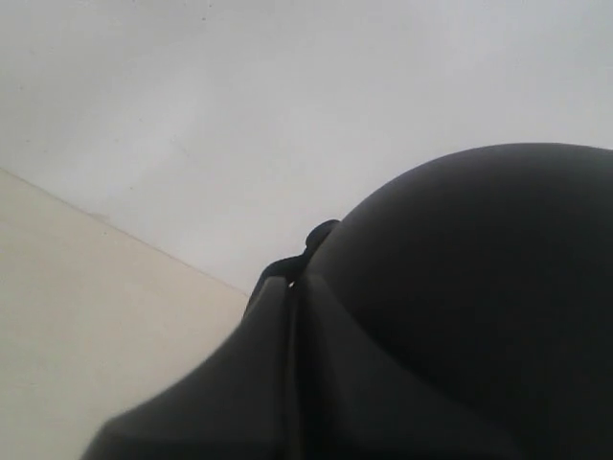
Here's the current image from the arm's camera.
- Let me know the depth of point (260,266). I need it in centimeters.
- 69.5 cm
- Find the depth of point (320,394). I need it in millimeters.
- 76 mm
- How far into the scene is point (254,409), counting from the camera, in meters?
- 0.061 m
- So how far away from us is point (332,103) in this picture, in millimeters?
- 494 mm
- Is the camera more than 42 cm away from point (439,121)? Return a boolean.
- True
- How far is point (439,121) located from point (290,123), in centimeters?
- 16.6 cm
